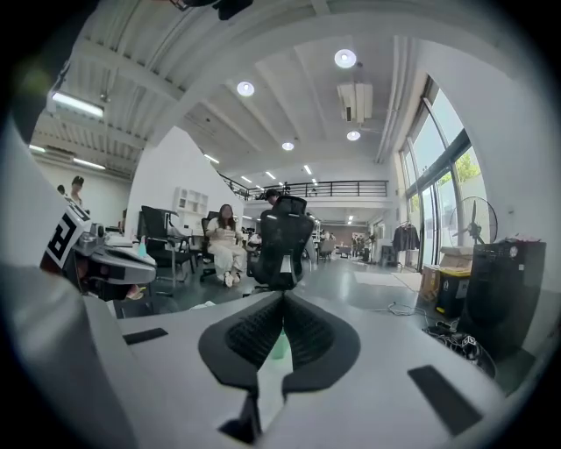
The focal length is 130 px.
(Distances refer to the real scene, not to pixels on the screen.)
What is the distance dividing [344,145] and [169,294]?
8326 mm

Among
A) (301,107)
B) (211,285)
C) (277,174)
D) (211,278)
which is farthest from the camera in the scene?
(277,174)

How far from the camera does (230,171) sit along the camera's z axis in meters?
8.299

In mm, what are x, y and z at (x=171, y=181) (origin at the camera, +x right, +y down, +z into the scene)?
(-3070, -1260, 2862)

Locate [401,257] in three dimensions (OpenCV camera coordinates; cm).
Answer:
(437.8, 112.7, 395.9)

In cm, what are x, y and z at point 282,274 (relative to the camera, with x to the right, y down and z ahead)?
(-1.3, 42.1, 115.7)

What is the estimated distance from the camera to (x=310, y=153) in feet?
21.557

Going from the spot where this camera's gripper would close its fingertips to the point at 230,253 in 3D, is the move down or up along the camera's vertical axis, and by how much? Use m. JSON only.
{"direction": "down", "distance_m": 0.326}

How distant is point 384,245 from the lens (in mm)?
4929

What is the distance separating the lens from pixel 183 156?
3.076 meters

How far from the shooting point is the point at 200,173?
12.117 ft

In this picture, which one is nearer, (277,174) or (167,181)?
(167,181)

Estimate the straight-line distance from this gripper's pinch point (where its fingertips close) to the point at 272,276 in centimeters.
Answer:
109.8

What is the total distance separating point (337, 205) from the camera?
6053 millimetres

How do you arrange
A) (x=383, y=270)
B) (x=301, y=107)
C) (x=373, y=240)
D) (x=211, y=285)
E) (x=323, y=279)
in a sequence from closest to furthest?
(x=211, y=285)
(x=323, y=279)
(x=383, y=270)
(x=301, y=107)
(x=373, y=240)

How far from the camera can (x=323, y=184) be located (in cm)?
662.1

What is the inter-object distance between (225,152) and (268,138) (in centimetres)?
325.1

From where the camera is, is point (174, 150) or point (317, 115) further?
point (317, 115)

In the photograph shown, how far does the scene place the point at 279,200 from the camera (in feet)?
3.829

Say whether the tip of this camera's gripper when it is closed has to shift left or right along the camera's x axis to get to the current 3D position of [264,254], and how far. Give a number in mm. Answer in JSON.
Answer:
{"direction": "left", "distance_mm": 174}

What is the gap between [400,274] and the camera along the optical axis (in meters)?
2.934

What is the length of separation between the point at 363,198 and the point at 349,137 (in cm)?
279.5

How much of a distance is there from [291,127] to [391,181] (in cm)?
544.4

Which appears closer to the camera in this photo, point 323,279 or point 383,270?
point 323,279

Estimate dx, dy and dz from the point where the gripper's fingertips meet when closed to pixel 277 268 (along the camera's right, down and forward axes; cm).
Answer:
(-5.3, 31.5, 103.7)

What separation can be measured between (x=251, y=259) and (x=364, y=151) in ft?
24.349

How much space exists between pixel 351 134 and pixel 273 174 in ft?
15.949
